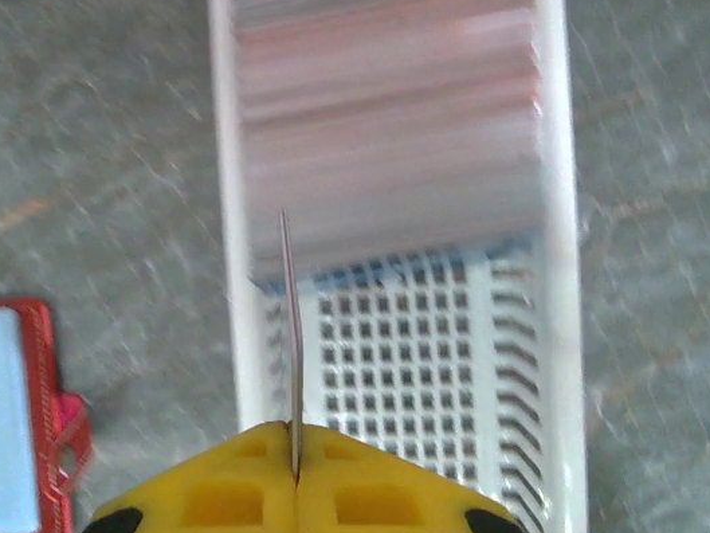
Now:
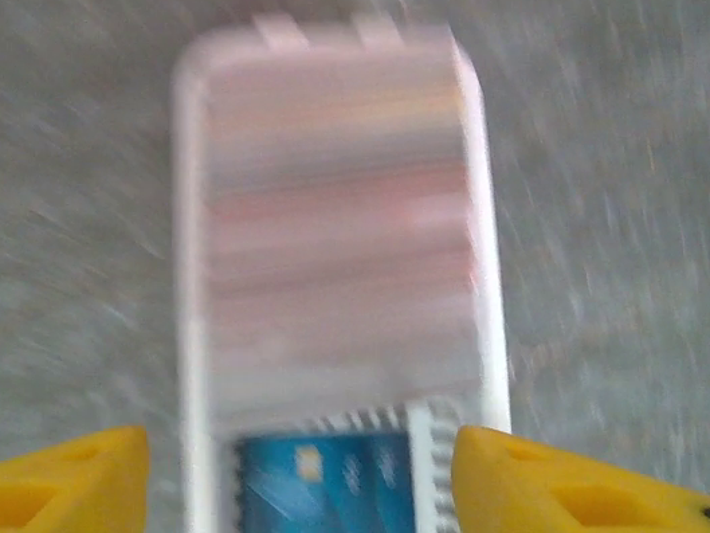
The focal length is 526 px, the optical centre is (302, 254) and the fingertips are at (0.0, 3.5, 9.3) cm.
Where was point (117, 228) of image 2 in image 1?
[159, 94]
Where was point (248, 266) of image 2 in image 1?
[283, 102]
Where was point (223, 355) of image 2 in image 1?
[260, 200]
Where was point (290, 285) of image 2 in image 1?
[328, 120]
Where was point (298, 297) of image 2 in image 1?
[338, 133]
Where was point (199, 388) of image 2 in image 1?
[241, 239]
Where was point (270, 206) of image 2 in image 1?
[304, 33]
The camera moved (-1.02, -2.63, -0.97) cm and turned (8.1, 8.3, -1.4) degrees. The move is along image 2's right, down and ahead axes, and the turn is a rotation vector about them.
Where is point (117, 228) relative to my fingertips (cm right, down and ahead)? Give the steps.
In image 1: (159, 94)
Lens distortion: small
With the camera's turn undone = (159, 94) rotated by (-8.1, -8.3, 1.4) degrees = (83, 162)
Shift in y = 162 − 228 = -66 px
Pixels from centre = 162 − 254 = -92 px
Depth = (focal length × move down − pixels from centre × move ahead) / shift = (526 × (-2.63) − (-92) × (-0.97)) / (-66) = (-1383.38 − 89.24) / (-66) = -1472.62 / (-66) = 22.3 cm
Right of the camera = (x − centre x) × depth / focal length = (117 − 302) × 22.3 / 526 = -7.8 cm
Down from the camera = (y − centre y) × depth / focal length = (228 − 254) × 22.3 / 526 = -1.1 cm
From the fingertips = (right, down, depth) − fingertips = (-7.8, -1.1, 22.3) − (0.0, 3.5, 9.3) = (-7.8, -4.6, 13.0) cm
Between the fingers? no
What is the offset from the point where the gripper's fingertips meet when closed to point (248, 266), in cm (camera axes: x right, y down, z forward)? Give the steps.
In image 1: (283, 102)
Lens distortion: small
With the camera's turn undone = (283, 102) rotated by (-8.1, -8.3, 1.4) degrees = (210, 177)
Shift in y = 177 − 266 = -89 px
Pixels from centre = 177 − 254 = -77 px
Depth = (focal length × move down − pixels from centre × move ahead) / shift = (526 × (-2.63) − (-77) × (-0.97)) / (-89) = (-1383.38 − 74.69) / (-89) = -1458.07 / (-89) = 16.4 cm
Right of the camera = (x − centre x) × depth / focal length = (248 − 302) × 16.4 / 526 = -1.7 cm
Down from the camera = (y − centre y) × depth / focal length = (266 − 254) × 16.4 / 526 = 0.4 cm
From the fingertips = (right, down, depth) − fingertips = (-1.7, 0.4, 16.4) − (0.0, 3.5, 9.3) = (-1.7, -3.1, 7.1) cm
Between the fingers? no
